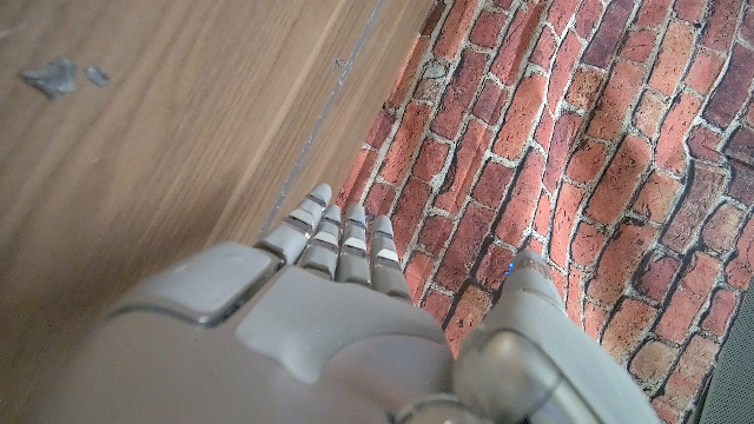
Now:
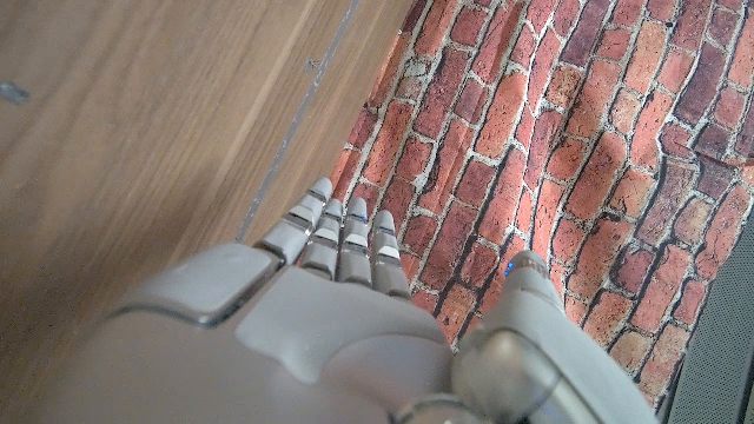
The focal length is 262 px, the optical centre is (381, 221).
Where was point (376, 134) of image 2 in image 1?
[393, 135]
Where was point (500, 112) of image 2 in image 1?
[519, 113]
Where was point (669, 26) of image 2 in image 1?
[698, 27]
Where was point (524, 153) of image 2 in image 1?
[543, 155]
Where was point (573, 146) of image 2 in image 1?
[594, 149]
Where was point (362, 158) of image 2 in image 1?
[379, 158]
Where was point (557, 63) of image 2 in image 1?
[578, 65]
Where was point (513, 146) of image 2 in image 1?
[531, 147]
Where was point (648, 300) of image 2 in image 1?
[674, 309]
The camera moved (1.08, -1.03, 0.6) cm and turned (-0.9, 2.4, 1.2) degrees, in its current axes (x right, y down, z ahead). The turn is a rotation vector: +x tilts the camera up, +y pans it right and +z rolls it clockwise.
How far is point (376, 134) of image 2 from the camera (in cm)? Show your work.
Match in image 1: (393, 135)
Lens distortion: small
Without the rotation = (393, 135) rotated by (0.9, -2.4, -1.2) degrees = (380, 130)
Disparity in x = 380 - 376 = 4 px, too small to triangulate
Estimated depth ≈ 58.5 cm
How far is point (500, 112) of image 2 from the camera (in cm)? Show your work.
Match in image 1: (519, 113)
Lens distortion: small, but non-square pixels can throw off triangulation
Estimated depth ≈ 55.1 cm
